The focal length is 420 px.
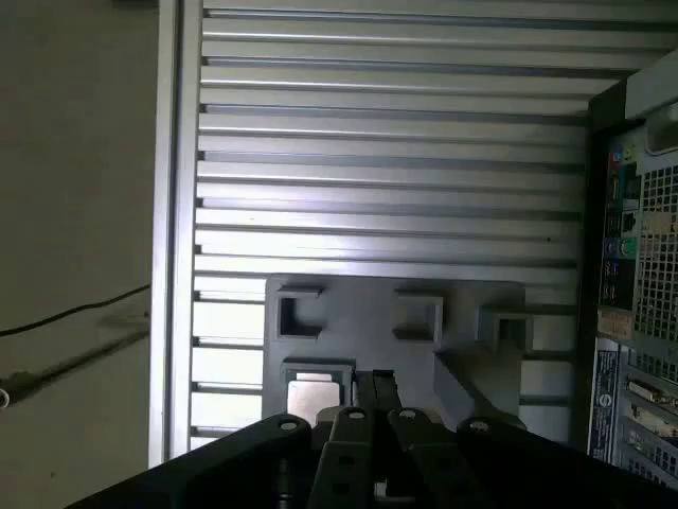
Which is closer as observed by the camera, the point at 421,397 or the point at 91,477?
the point at 421,397

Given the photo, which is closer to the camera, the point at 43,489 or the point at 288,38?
the point at 288,38

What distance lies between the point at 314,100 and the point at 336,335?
198 millimetres

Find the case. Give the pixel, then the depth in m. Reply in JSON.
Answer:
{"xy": [636, 319], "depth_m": 0.291}

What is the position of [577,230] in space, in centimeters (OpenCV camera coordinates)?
(20.0, -2.4, 35.0)

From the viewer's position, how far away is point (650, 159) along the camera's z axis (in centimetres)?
28.3

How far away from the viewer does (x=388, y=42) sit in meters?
0.35

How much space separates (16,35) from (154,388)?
1345 millimetres

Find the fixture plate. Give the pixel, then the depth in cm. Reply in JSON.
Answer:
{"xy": [360, 319], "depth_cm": 35.1}

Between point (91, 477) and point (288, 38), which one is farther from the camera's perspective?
point (91, 477)

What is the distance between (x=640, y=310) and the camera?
288mm

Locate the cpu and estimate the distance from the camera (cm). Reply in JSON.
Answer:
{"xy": [309, 396], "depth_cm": 33.7}

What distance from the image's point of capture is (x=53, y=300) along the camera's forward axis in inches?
47.43

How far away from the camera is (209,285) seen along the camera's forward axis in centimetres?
35.8

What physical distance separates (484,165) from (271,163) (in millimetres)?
179

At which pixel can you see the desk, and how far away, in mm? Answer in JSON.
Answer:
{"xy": [392, 139], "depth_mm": 351}

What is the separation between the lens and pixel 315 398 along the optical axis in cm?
33.7

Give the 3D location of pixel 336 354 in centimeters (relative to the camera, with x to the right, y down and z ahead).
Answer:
(-0.3, 8.0, 35.1)

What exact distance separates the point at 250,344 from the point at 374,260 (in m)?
0.13

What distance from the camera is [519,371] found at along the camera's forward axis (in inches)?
13.83

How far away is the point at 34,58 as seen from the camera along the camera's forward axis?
1.18m
